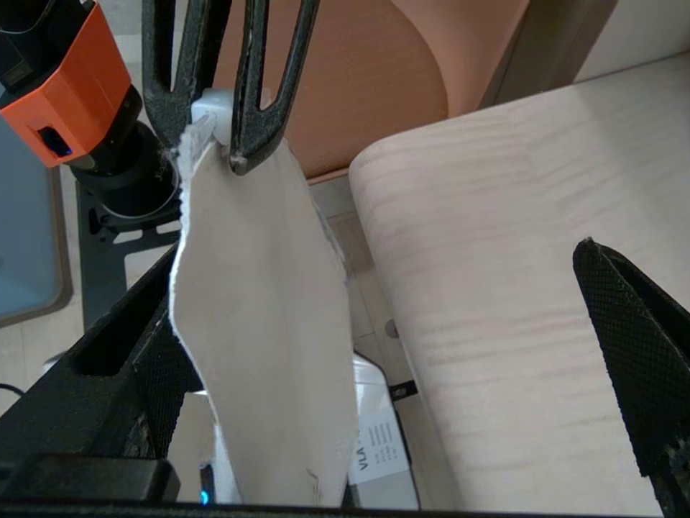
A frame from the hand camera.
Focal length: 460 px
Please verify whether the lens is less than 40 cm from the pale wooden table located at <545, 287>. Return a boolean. true
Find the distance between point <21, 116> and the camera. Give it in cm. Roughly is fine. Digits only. 34
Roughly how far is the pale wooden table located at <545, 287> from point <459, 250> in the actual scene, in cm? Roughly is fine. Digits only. 6
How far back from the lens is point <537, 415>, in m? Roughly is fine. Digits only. 0.28
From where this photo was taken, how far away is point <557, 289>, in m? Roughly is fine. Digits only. 0.31
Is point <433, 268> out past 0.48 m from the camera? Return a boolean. false
